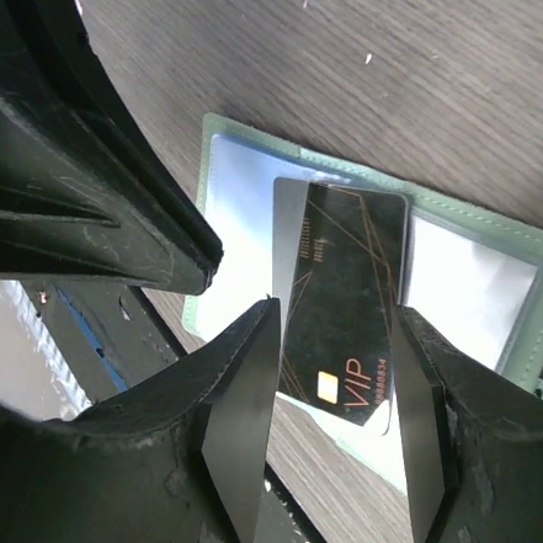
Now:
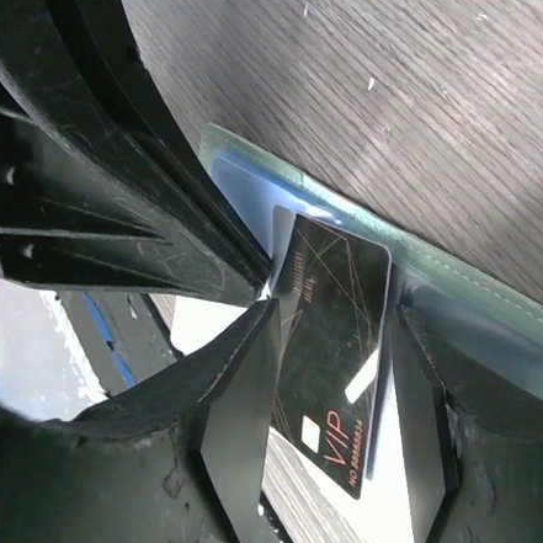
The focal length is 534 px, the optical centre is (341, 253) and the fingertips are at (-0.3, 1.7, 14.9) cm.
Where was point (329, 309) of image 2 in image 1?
[343, 263]
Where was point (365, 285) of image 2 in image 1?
[382, 233]
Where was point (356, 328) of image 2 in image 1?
[374, 274]
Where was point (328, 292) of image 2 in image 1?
[340, 248]
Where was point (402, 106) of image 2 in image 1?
[397, 74]
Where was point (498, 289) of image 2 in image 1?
[490, 217]
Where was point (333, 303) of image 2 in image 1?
[347, 257]
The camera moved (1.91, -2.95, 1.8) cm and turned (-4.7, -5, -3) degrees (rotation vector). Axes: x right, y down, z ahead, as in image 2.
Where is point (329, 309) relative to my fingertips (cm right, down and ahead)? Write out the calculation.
Same point in image 1: (343, 263)
Lens distortion: small
Without the rotation = (343, 263) rotated by (4.7, 5, 3) degrees = (390, 220)
Shift in y = 220 - 309 = -89 px
Pixels from centre = 220 - 253 = -33 px
Depth = (focal length * move down - pixels from centre * move ahead) / shift = (534 * (-2.95) - (-33) * 1.8) / (-89) = (-1575.3 - (-59.4)) / (-89) = -1515.9 / (-89) = 17.0 cm
Right of the camera = (x - centre x) * depth / focal length = (329 - 341) * 17.0 / 534 = -0.4 cm
Down from the camera = (y - centre y) * depth / focal length = (309 - 253) * 17.0 / 534 = 1.8 cm
From the fingertips = (right, down, depth) - fingertips = (-0.4, 1.8, 17.0) - (-0.3, 1.7, 14.9) = (-0.1, 0.1, 2.1) cm
Would closing now pinch that exact spot? maybe
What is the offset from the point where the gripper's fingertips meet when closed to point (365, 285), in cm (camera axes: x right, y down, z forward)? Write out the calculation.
Same point in image 1: (382, 233)
Lens distortion: small
Without the rotation = (382, 233) rotated by (4.7, 5, 3) degrees = (432, 192)
Shift in y = 192 - 285 = -93 px
Pixels from centre = 192 - 253 = -61 px
Depth = (focal length * move down - pixels from centre * move ahead) / shift = (534 * (-2.95) - (-61) * 1.8) / (-93) = (-1575.3 - (-109.8)) / (-93) = -1465.5 / (-93) = 15.8 cm
Right of the camera = (x - centre x) * depth / focal length = (365 - 341) * 15.8 / 534 = 0.7 cm
Down from the camera = (y - centre y) * depth / focal length = (285 - 253) * 15.8 / 534 = 0.9 cm
From the fingertips = (right, down, depth) - fingertips = (0.7, 0.9, 15.8) - (-0.3, 1.7, 14.9) = (1.0, -0.8, 0.9) cm
Would closing now pinch that exact spot? maybe
